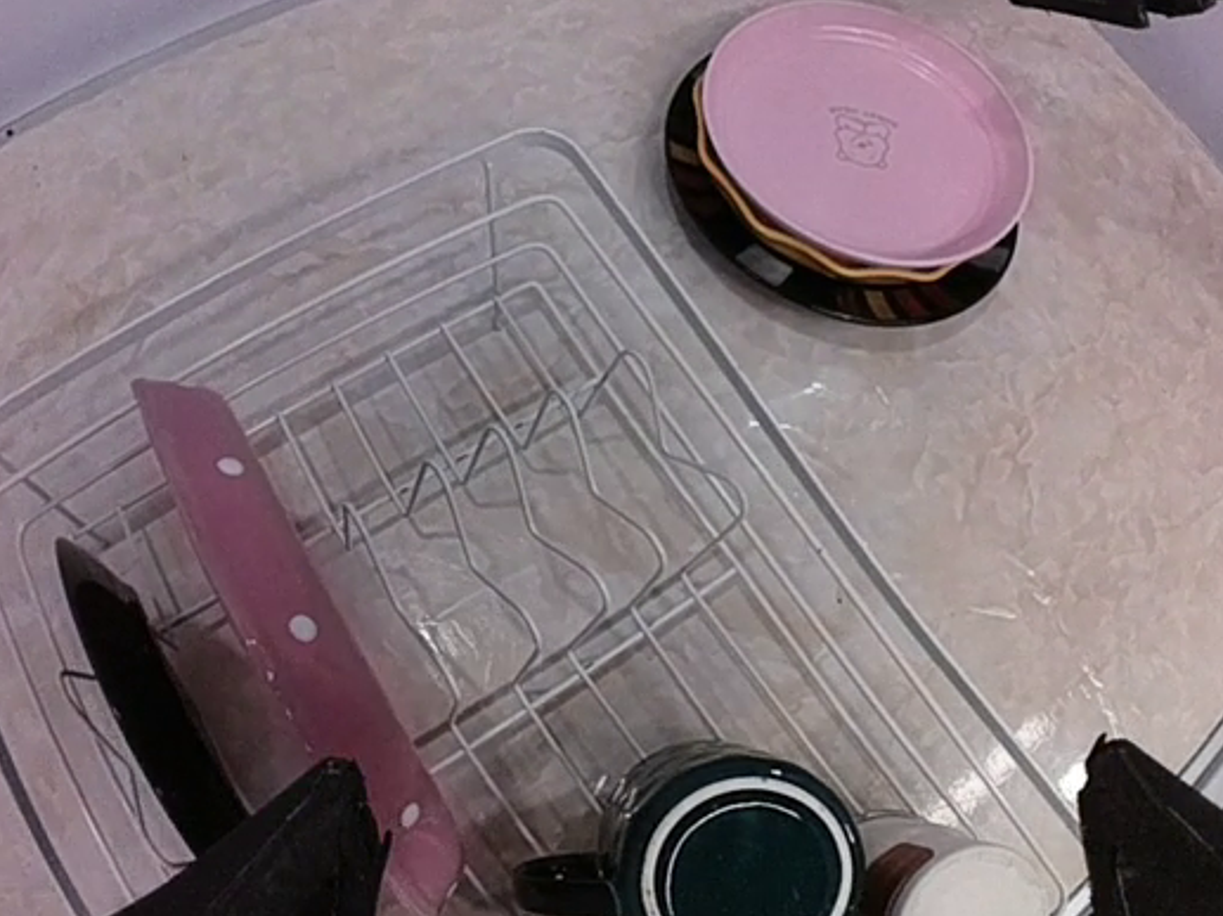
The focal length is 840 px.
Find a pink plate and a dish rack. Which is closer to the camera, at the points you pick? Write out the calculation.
Pink plate: at (862, 128), depth ≈ 47.7 cm
Dish rack: at (587, 566), depth ≈ 37.5 cm
Comparison: 37.5 < 47.7
Answer: dish rack
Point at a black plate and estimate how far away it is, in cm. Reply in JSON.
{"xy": [157, 720], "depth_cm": 18.6}
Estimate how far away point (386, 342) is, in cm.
39.7
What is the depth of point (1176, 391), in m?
0.499
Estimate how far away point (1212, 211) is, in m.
0.591
